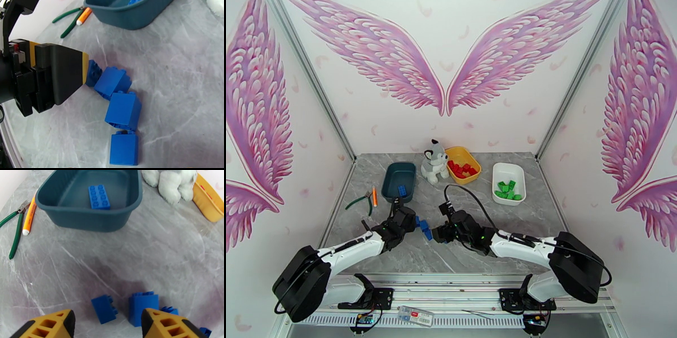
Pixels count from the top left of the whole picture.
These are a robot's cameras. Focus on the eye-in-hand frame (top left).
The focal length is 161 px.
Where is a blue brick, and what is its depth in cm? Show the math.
Location: (124, 148)
Edge pixels: (110, 147), (138, 148)
Size in pixels = √((138 − 110)² + (148 − 147)²) = 28 px
True size ≈ 3.4 cm
Distance from the camera = focal length × true size ÷ size in pixels = 161 × 3.4 ÷ 28 = 19.6 cm
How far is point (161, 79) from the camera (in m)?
0.223
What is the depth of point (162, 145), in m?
0.186
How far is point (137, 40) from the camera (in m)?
0.270
